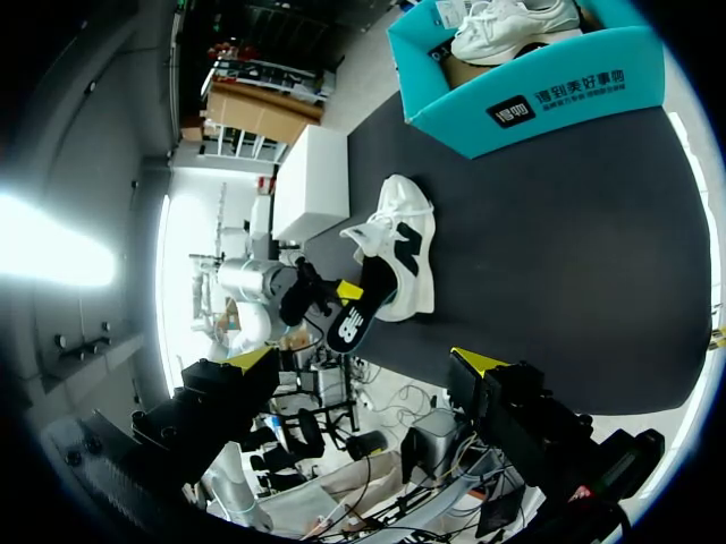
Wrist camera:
Along the viewing direction, how far away is the spot at pixel [252, 193]?
1. 6.514 meters
2. 4.270 meters

2. 4.270 meters

I'd like the distance from the camera to the teal shoebox near [533, 98].
1. 0.288 meters
2. 0.176 meters

2. 0.176 meters

Does the spot at pixel [182, 256] fall at a range of less than 2 meters from the camera?
1. Yes
2. No

2. No

Depth to the spot at pixel [491, 326], please.
1. 0.161 meters
2. 0.333 meters
3. 0.687 meters

2. 0.333 meters

